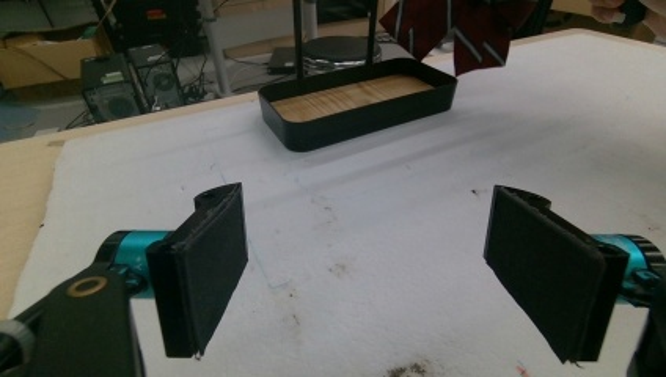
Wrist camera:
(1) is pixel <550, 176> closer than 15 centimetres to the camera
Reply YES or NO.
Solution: NO.
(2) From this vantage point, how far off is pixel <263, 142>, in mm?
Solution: 333 millimetres.
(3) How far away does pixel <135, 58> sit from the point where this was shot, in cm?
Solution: 151.3 centimetres.
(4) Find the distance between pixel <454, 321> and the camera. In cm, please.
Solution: 18.4 centimetres.
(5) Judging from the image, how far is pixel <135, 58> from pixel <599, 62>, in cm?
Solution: 167.7 centimetres.
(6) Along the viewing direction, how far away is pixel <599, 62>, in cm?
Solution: 48.6 centimetres.
